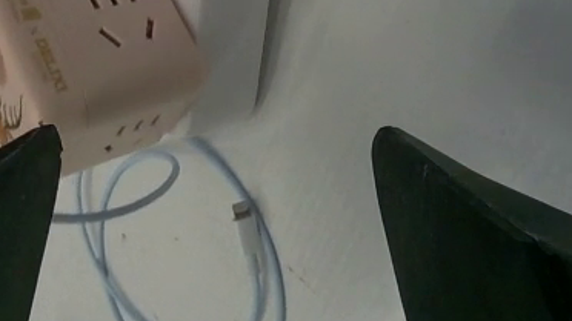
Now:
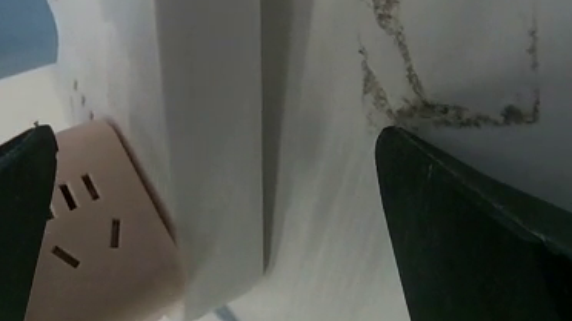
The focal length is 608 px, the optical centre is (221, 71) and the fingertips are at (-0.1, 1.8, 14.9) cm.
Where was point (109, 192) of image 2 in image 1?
out of view
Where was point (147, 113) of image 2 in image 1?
out of view
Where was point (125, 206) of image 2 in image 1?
[157, 12]
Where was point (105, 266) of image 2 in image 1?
[141, 53]
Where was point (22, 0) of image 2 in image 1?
out of view
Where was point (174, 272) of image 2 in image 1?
[196, 72]
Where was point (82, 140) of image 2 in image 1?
out of view
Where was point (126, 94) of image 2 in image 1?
out of view
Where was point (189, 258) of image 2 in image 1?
[206, 63]
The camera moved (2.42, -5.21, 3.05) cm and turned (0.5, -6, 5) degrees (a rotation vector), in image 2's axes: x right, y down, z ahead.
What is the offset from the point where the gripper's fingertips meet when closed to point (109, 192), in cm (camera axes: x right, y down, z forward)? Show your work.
In image 1: out of view, so can't triangulate
Depth ~ 16.2 cm
Right of the camera = (x - centre x) * depth / focal length = (109 - 221) * 16.2 / 608 = -3.0 cm
Down from the camera = (y - centre y) * depth / focal length = (192 - 71) * 16.2 / 608 = 3.2 cm
Offset = (right, down, depth) - fingertips = (-3.0, 3.2, 16.2) - (-0.1, 1.8, 14.9) = (-2.9, 1.4, 1.3) cm
Between the fingers? no
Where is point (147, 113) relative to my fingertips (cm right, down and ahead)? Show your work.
In image 1: out of view, so can't triangulate
Depth ~ 15.3 cm
Right of the camera = (x - centre x) * depth / focal length = (147 - 221) * 15.3 / 608 = -1.9 cm
Down from the camera = (y - centre y) * depth / focal length = (113 - 71) * 15.3 / 608 = 1.1 cm
Offset = (right, down, depth) - fingertips = (-1.9, 1.1, 15.3) - (-0.1, 1.8, 14.9) = (-1.8, -0.7, 0.4) cm
Between the fingers? maybe
